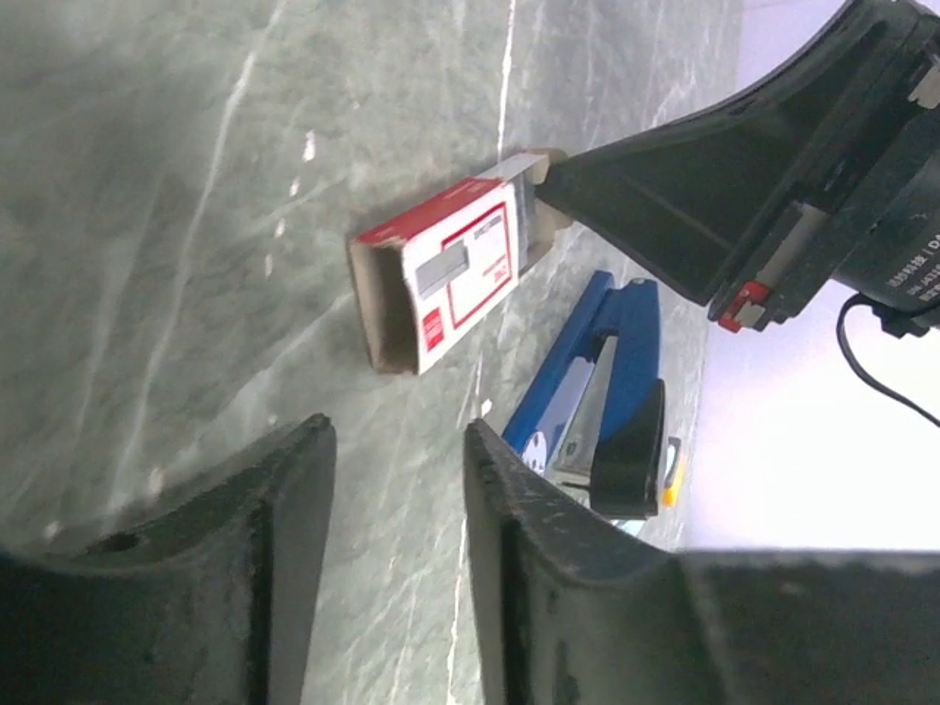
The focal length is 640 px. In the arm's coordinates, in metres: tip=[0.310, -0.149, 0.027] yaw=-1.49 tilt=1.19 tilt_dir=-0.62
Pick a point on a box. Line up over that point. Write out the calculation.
Box: pixel (444, 257)
Where the gripper would land: (318, 419)
Error right in the image ≈ 0.033 m
Error up in the image ≈ 0.043 m
Image right, in the arm's axes = (cos(yaw), sin(yaw)) = (cos(-1.49), sin(-1.49)) = (0.081, -0.997)
Image up, in the arm's axes = (-sin(yaw), cos(yaw)) = (0.997, 0.081)
Move = error right · image right + error up · image up = 0.033 · (0.081, -0.997) + 0.043 · (0.997, 0.081) = (0.046, -0.029) m
New position = tip + move = (0.310, -0.149) + (0.046, -0.029) = (0.356, -0.178) m
Distance to move = √(0.046² + (-0.029)²) = 0.054 m
Lined up to begin with (within 0.02 m)? 0.054 ≥ 0.02, so no
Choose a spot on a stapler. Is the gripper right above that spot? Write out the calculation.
Stapler: pixel (586, 426)
Where the gripper would land: (318, 419)
Error right in the image ≈ 0.140 m
Error up in the image ≈ -0.022 m
Image right, in the arm's axes = (cos(yaw), sin(yaw)) = (cos(-1.49), sin(-1.49)) = (0.081, -0.997)
Image up, in the arm's axes = (-sin(yaw), cos(yaw)) = (0.997, 0.081)
Move = error right · image right + error up · image up = 0.140 · (0.081, -0.997) + (-0.022) · (0.997, 0.081) = (-0.011, -0.141) m
New position = tip + move = (0.310, -0.149) + (-0.011, -0.141) = (0.299, -0.290) m
Distance to move = √((-0.011)² + (-0.141)²) = 0.141 m
Lined up (within 0.02 m)? 0.141 ≥ 0.02, so no
